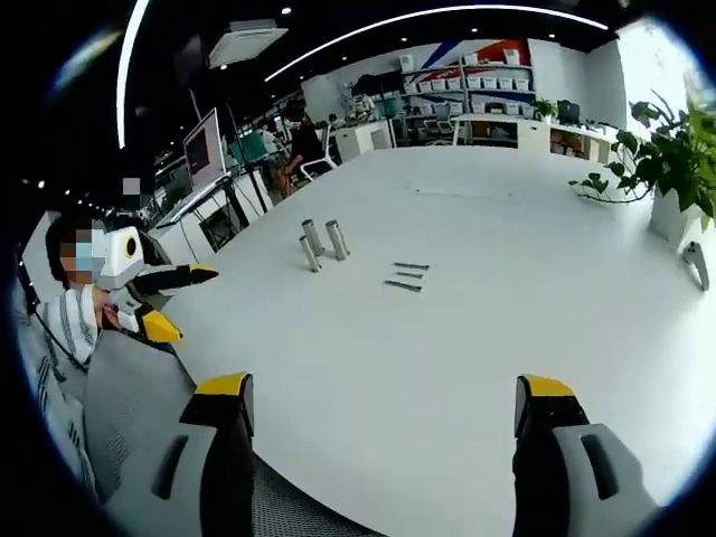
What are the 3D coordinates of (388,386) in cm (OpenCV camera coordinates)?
(1.4, 10.3, 20.0)

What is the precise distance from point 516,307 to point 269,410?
0.29 metres

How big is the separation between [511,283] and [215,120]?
910mm

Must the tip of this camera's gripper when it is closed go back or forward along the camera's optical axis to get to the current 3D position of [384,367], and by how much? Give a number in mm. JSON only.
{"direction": "forward", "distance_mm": 91}

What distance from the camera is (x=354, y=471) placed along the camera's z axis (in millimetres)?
144

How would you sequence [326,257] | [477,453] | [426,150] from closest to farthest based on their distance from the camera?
1. [477,453]
2. [326,257]
3. [426,150]

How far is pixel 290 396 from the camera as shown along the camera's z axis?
0.21 meters

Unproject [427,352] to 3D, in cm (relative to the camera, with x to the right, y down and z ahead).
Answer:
(5.3, 7.7, 21.8)

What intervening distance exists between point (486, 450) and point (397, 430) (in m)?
0.08

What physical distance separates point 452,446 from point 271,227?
54.1 centimetres

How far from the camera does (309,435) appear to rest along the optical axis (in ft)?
0.57

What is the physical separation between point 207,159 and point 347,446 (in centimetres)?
93.7

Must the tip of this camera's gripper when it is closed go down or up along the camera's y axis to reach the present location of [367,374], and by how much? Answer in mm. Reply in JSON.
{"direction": "down", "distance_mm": 34}

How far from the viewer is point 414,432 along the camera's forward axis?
0.534ft

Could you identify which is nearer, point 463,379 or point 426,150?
point 463,379

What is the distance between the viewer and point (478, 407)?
0.541 feet

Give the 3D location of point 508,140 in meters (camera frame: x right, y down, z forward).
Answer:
(2.183, -2.161, 2.922)

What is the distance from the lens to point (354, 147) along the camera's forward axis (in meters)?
2.93

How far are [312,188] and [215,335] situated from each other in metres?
0.52

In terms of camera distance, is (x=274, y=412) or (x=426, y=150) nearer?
(x=274, y=412)

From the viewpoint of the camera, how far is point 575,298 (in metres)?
0.21

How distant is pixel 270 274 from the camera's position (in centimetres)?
37.1

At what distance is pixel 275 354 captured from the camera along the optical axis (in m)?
0.25

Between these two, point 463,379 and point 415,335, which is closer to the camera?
point 463,379

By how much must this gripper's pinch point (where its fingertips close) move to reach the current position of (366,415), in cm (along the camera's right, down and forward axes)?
(-1.0, 6.2, 5.7)

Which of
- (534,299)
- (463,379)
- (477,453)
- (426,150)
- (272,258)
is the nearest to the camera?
(477,453)

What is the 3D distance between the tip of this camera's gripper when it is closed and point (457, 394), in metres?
0.10
